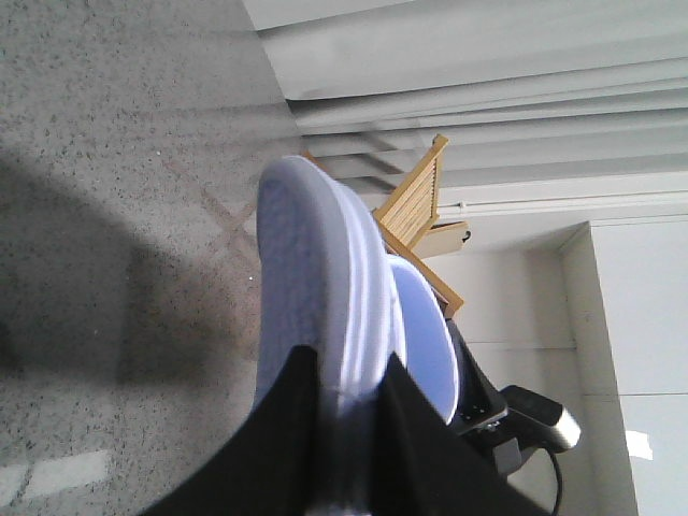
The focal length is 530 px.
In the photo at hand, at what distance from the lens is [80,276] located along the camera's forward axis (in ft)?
1.036

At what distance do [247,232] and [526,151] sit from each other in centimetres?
73.1

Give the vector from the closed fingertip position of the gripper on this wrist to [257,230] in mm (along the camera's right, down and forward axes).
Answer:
(-26, -35, 46)

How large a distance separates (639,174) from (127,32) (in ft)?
4.033

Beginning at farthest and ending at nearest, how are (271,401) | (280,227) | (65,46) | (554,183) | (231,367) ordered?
(554,183), (231,367), (65,46), (280,227), (271,401)

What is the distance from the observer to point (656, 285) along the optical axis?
1.583 meters

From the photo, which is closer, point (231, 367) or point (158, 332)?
point (158, 332)

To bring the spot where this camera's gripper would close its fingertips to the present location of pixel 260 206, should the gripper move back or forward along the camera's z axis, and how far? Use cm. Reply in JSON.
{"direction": "forward", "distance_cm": 4.1}

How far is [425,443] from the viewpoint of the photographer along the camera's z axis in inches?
3.06

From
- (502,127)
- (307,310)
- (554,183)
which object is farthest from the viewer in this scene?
(554,183)

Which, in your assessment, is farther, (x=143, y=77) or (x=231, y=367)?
(x=231, y=367)

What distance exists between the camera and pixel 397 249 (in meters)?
0.907

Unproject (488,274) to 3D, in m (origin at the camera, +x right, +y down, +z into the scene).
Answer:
(0.541, 0.144, 1.996)

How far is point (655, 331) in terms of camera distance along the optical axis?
156.9cm

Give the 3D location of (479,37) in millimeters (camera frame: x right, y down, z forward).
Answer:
(194, -286, 764)

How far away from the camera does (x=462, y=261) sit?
200.7cm

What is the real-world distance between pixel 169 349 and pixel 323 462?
0.367 m

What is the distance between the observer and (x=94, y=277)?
32.9cm

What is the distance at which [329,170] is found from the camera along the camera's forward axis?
48.06 inches

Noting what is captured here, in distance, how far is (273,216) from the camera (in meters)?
0.149

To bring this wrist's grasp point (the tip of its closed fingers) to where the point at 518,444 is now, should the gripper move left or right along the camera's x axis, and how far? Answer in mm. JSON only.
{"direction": "right", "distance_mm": 130}

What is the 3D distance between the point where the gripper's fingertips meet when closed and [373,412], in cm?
2.1

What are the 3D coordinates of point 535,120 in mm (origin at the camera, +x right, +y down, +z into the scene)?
(371, -225, 1036)

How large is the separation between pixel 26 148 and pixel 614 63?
838 millimetres

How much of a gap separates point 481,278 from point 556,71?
1236 mm

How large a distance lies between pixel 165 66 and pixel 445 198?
1.036 meters

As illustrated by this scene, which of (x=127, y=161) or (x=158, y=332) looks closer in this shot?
(x=127, y=161)
